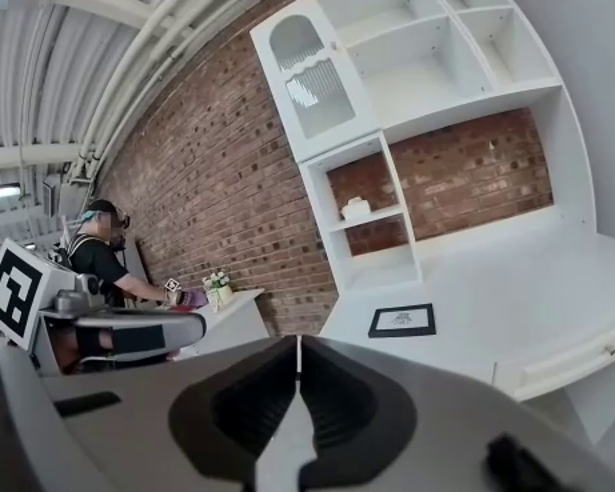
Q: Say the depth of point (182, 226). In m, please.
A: Approximately 1.469 m
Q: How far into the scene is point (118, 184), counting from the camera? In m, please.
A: Approximately 1.844 m
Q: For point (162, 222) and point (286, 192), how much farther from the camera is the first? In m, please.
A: Approximately 0.511 m
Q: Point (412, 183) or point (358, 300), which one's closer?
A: Point (358, 300)
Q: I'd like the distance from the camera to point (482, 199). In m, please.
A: Approximately 0.727 m
